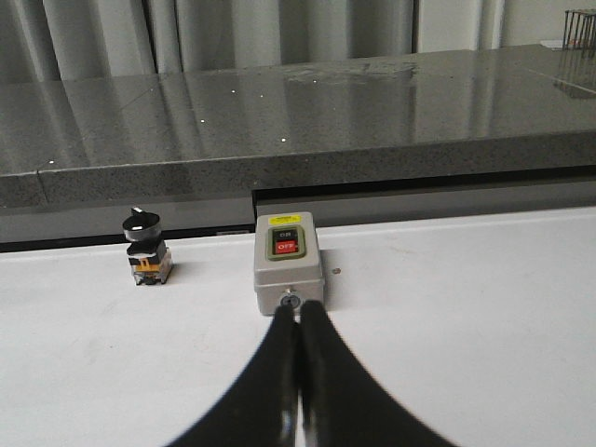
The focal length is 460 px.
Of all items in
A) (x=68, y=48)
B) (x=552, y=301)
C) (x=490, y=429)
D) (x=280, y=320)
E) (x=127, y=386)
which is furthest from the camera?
(x=68, y=48)

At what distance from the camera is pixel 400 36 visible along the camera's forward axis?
1.032m

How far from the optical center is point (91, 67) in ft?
3.434

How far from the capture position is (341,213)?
1.756 feet

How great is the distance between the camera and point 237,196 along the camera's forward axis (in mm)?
523

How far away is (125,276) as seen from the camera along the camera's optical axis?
472 mm

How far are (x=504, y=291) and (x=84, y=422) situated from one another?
1.138 ft

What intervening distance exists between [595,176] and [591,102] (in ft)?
0.379

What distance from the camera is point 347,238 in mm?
506

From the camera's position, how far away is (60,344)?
0.386 meters

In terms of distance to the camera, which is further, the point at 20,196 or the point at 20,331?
the point at 20,196

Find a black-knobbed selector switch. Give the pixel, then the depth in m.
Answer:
[145, 247], 0.432 m

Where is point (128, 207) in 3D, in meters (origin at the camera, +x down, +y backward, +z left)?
(-0.006, -0.518, 0.187)

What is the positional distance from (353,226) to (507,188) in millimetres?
179

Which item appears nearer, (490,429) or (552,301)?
(490,429)

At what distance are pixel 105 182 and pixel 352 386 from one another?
470 mm

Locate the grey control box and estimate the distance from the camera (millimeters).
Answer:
[288,269], 375 millimeters

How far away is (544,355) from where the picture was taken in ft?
1.104

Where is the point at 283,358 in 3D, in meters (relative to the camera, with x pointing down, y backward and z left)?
(0.027, -0.085, 0.002)
